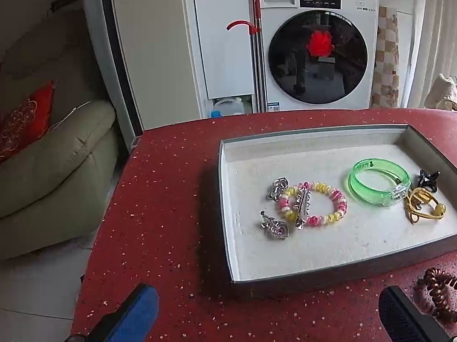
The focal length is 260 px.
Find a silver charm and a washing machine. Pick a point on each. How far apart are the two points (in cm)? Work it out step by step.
Silver charm: pixel (277, 229), depth: about 25.7 cm
Washing machine: pixel (319, 26), depth: about 97.1 cm
Difference in the image plane: about 89.3 cm
Depth difference = 97.1 - 25.7 = 71.4 cm
Distance = sqrt(difference in the image plane^2 + depth difference^2) = sqrt(89.3^2 + 71.4^2) = 114.3 cm
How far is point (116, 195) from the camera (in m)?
0.325
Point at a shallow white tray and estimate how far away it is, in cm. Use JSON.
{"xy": [374, 239], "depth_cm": 24.5}
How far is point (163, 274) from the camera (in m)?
0.236
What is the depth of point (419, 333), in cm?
7.1
